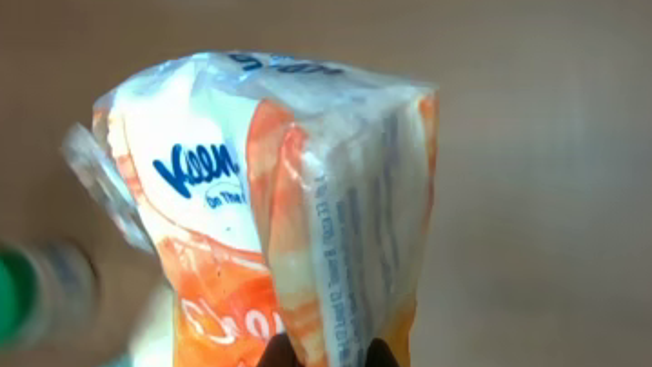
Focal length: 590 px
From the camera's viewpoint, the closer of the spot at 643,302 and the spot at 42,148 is the spot at 643,302.
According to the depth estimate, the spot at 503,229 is 15 in from the camera.
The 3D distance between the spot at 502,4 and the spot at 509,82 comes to 2 in.
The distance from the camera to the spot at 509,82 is 15 in.
